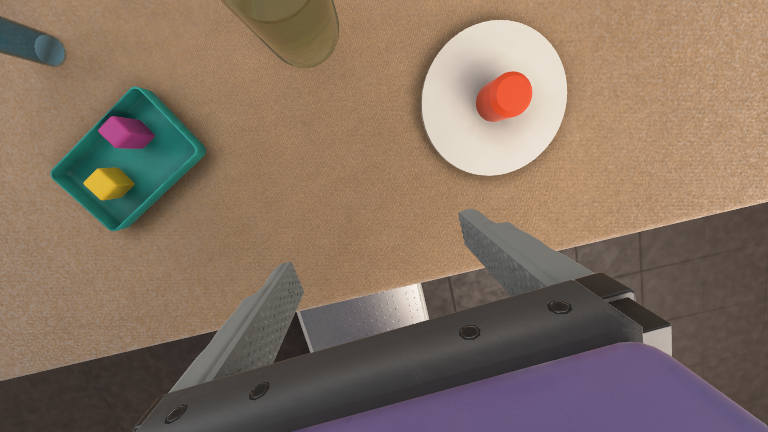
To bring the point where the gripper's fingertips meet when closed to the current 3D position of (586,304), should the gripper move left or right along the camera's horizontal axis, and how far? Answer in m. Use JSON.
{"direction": "right", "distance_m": 0.047}

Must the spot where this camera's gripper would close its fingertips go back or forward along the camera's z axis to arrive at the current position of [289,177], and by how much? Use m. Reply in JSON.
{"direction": "forward", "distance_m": 0.231}

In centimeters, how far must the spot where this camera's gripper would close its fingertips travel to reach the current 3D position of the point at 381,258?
26.6

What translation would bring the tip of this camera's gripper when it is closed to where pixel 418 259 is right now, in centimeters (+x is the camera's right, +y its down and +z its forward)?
(5.8, 4.5, 26.4)

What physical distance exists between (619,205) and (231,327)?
0.54m

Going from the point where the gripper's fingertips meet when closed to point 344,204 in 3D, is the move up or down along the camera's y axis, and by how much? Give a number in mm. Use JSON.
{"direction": "up", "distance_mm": 42}

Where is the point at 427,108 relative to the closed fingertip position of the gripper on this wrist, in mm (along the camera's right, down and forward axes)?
(63, -171, 202)

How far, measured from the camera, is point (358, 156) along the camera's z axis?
412 millimetres

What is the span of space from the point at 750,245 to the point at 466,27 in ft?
6.27

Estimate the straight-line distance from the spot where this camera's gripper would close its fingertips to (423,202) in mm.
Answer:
257

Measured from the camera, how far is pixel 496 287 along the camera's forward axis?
4.392 ft

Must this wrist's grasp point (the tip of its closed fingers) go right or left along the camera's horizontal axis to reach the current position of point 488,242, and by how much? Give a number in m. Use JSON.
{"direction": "right", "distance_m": 0.052}

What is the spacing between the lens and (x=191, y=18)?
0.37 metres

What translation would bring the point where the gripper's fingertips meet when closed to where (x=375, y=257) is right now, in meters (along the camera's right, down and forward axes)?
(-0.010, 0.041, 0.261)

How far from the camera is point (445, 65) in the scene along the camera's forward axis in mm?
375

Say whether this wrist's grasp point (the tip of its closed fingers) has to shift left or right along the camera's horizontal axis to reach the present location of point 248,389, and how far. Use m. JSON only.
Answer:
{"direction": "left", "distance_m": 0.029}

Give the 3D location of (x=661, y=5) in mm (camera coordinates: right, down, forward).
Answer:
(374, -283, 380)

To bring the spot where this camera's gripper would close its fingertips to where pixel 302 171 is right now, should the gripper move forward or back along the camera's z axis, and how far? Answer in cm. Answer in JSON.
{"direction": "forward", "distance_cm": 23.0}

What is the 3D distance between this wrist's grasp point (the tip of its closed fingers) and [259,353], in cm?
8.8

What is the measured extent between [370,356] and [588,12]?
51.9cm
